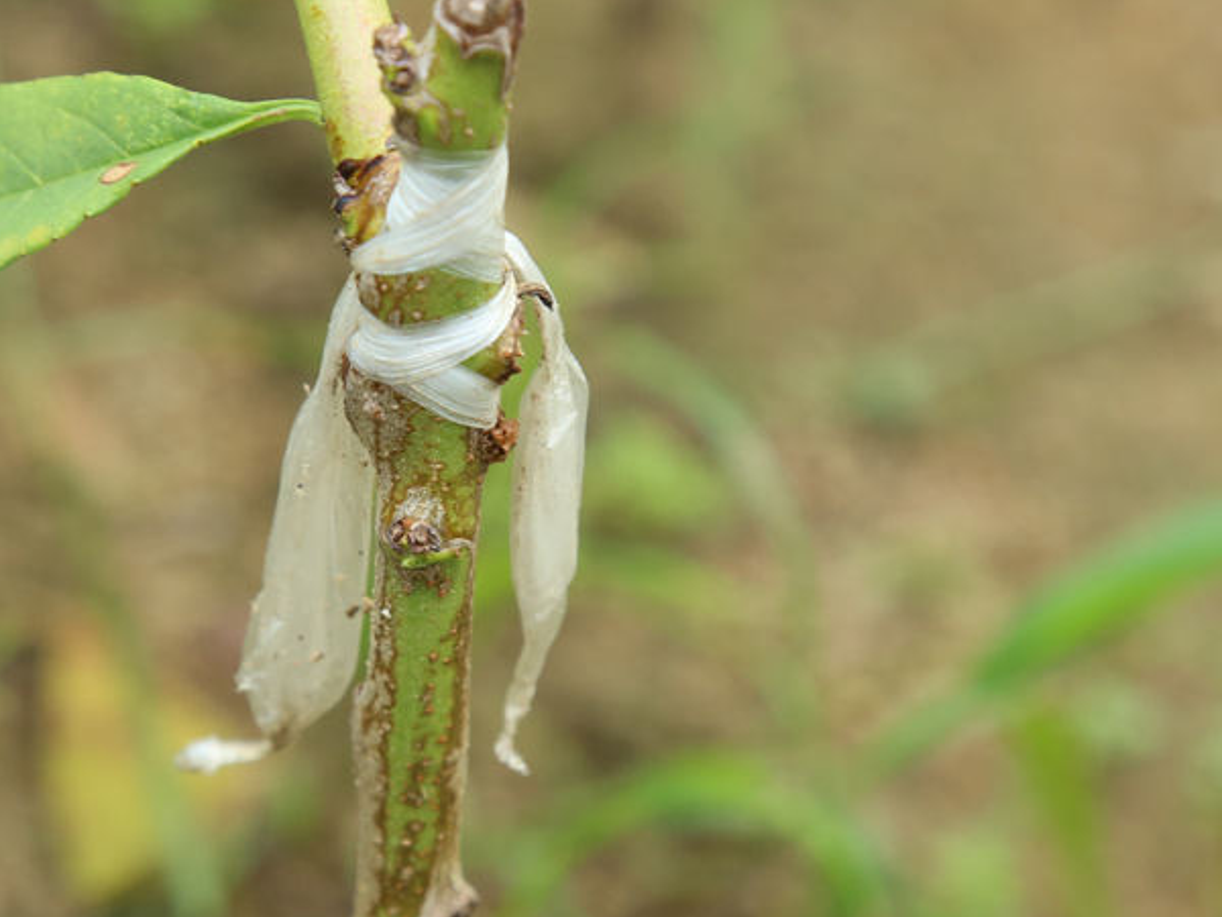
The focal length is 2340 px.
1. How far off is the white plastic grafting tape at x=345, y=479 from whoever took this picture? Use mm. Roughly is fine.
216 millimeters
